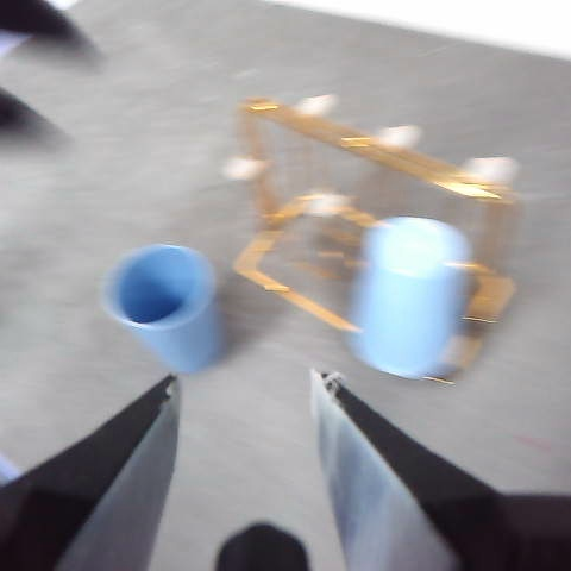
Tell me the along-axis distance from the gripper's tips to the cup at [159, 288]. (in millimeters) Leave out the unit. 331
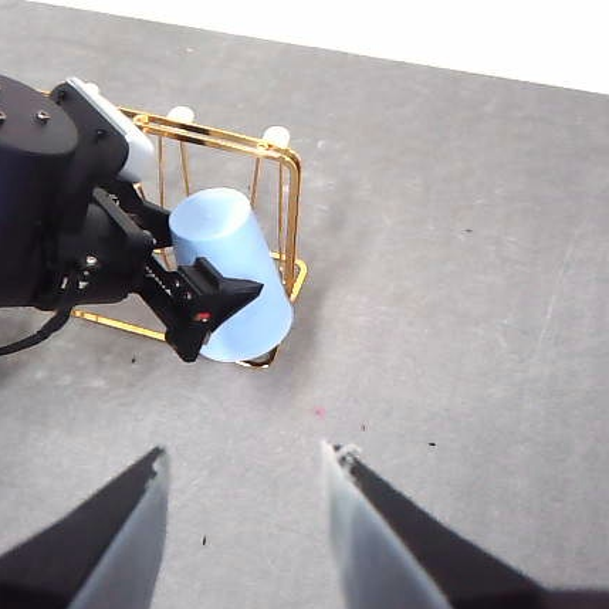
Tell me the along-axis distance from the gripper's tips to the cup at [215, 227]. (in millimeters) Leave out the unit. 244
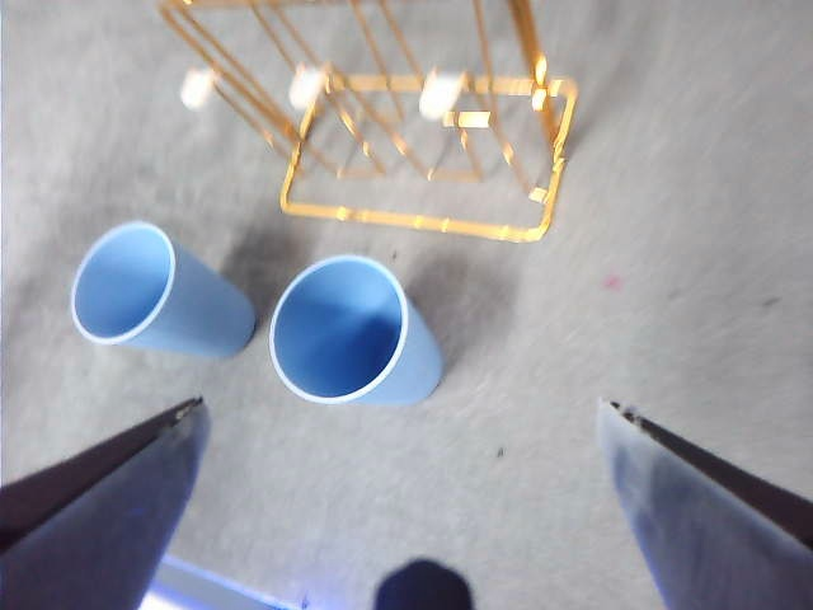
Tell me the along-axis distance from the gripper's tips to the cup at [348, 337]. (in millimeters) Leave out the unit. 237
